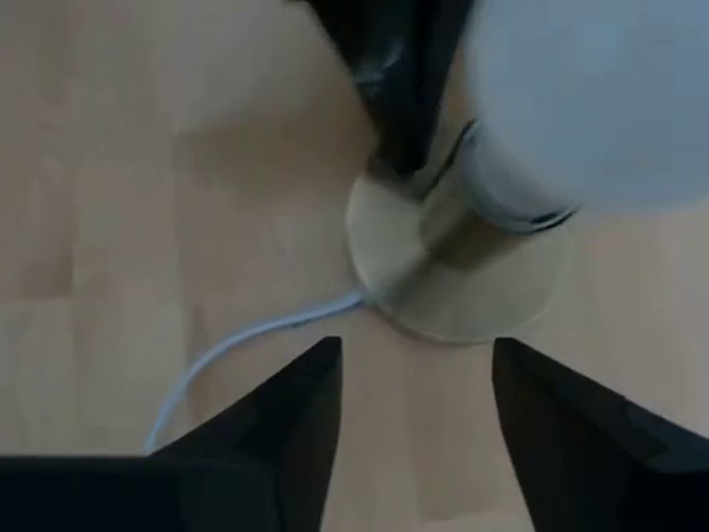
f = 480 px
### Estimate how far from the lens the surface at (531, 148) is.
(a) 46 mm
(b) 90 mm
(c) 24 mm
b

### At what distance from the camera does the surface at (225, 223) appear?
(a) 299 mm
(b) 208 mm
b

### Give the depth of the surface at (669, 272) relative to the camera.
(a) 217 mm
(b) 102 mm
a

